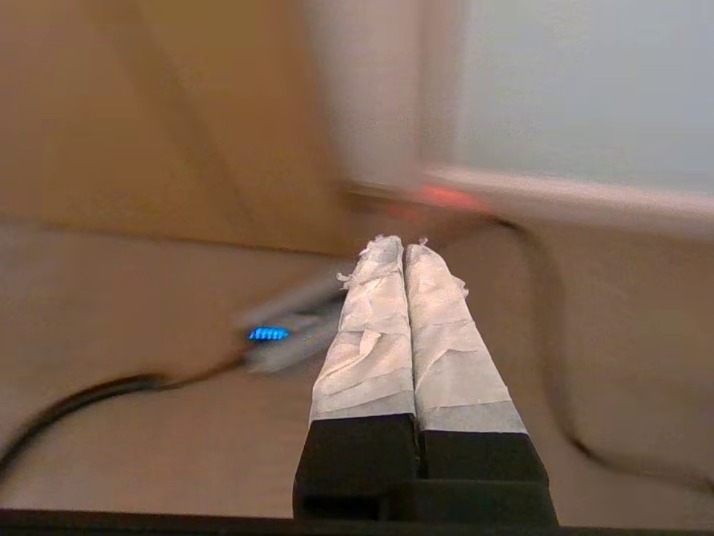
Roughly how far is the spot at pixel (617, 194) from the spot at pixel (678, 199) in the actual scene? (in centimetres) 8.9
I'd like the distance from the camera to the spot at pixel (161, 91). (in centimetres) 50.1
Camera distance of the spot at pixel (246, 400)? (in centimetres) 73.7
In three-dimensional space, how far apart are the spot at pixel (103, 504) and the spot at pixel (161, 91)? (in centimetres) 57.8
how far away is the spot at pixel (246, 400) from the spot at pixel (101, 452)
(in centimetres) 22.9
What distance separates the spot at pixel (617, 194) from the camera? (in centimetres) 76.5
